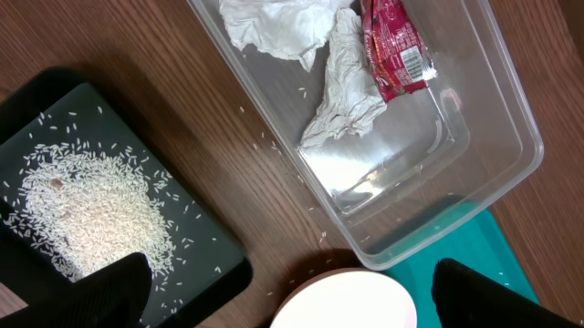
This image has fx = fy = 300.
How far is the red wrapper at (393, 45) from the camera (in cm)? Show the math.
Real size ≈ 5.3 cm
Edge pixels: (367, 53), (419, 38)
Size in the image = √((419 − 367)² + (53 − 38)²) = 54 px
Depth = focal length × real size / size in the image = 300 × 5.3 / 54 = 29.4 cm
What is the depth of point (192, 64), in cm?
29.6
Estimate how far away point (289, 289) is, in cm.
35.8
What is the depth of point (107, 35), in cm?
28.0
